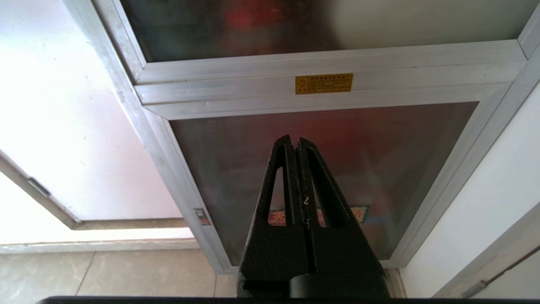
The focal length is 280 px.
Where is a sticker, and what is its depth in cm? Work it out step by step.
Pixel: (332, 82)
Endpoints: (295, 85), (351, 82)
Size in the image = sqrt((351 - 295)**2 + (85 - 82)**2) = 56 px
Actual size ~ 9.2 cm
Depth = focal length * actual size / size in the image = 280 * 9.2 / 56 = 46.0 cm
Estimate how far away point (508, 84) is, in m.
0.45
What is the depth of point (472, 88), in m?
0.46
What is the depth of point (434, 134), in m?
0.53
